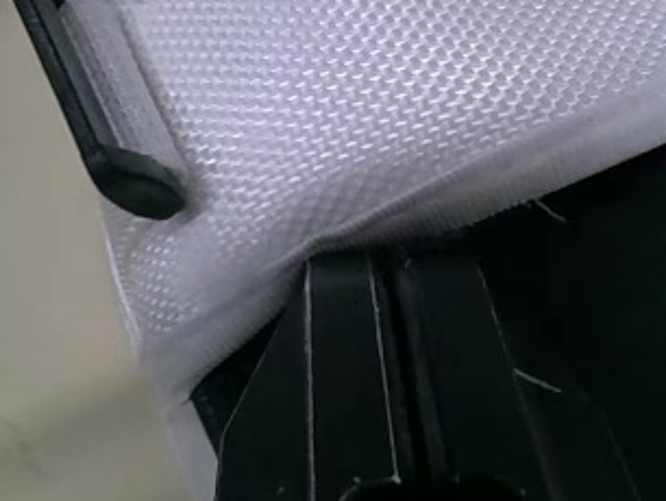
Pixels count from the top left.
> Measure the straight-line distance from the spot at pixel (379,114) to the spot at pixel (72,316). Give it in centimetres.
5.6
> Find the real distance, not the image one, between the spot at pixel (103,123) and the spot at pixel (625,83). Give it in centimetres.
5.4
> Depth-wise, which is further back, the spot at pixel (379,114) or the spot at pixel (72,316)?
spot at pixel (72,316)
> depth check: the spot at pixel (179,149) beyond the spot at pixel (466,388)? True or false?
true
> How far back from the lens is the spot at pixel (625,83), in centimetres?
8.7
> How far off is the spot at pixel (179,149) from the spot at pixel (179,282), in centimetres?
1.4
> Say the depth of the spot at pixel (103,123). Give it in centimetres.
8.6
